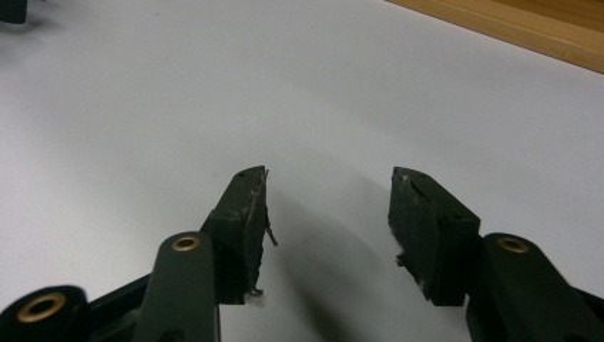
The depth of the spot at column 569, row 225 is 0.12m.
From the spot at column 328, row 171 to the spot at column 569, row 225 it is 0.10m.
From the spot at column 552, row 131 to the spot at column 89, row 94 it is 0.24m.
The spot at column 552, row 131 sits 0.14m from the camera.
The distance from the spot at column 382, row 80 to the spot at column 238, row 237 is 0.13m.
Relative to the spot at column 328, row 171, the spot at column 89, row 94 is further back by 0.03m.
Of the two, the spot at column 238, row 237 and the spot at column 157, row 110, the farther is the spot at column 157, row 110.
